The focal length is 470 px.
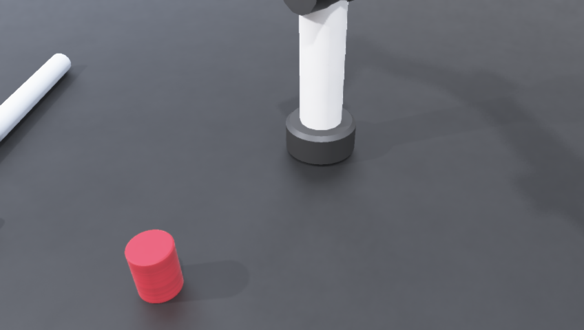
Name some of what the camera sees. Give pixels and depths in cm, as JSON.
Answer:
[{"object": "cylinder", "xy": [155, 266], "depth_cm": 32.0}]

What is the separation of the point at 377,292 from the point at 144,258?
0.552 feet

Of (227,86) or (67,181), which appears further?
(227,86)

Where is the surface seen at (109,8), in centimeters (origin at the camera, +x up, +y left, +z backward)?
(28.1, 32.7, -84.3)

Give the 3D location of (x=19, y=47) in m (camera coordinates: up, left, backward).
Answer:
(0.178, 0.413, -0.713)

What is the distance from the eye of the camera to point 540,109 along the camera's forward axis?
0.55 meters

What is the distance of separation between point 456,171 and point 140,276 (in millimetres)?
305

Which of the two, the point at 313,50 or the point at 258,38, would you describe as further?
the point at 258,38

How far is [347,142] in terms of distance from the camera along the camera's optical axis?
461 mm

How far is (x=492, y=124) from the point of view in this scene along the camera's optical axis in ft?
1.72

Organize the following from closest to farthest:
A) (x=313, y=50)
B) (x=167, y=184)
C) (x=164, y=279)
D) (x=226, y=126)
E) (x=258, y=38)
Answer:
(x=164, y=279) < (x=313, y=50) < (x=167, y=184) < (x=226, y=126) < (x=258, y=38)

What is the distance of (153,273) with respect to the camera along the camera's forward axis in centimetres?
32.3

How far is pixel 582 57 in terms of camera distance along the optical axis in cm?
65.3

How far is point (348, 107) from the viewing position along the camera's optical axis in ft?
1.83

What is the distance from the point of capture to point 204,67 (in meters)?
0.65

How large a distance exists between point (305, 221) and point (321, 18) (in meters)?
0.17

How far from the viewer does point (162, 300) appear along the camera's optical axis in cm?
34.1

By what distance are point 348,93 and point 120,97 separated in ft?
0.93
